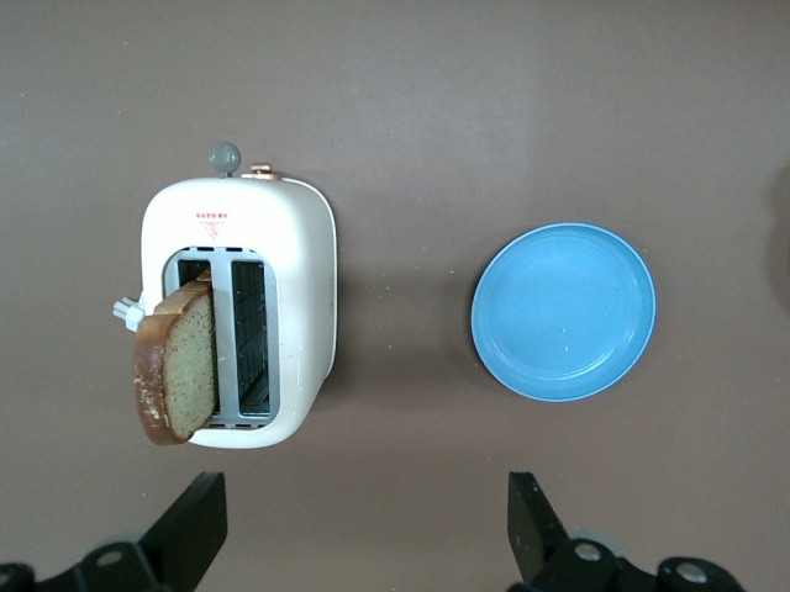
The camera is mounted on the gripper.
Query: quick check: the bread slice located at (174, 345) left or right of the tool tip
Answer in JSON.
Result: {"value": "left"}
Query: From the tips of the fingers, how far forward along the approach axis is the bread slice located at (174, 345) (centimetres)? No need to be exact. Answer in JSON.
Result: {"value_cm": 16}
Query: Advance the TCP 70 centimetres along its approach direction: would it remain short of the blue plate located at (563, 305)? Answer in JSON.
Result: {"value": false}
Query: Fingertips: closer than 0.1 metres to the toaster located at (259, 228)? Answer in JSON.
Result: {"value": false}
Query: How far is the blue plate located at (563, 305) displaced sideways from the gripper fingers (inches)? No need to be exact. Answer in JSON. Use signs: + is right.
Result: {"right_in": 8}
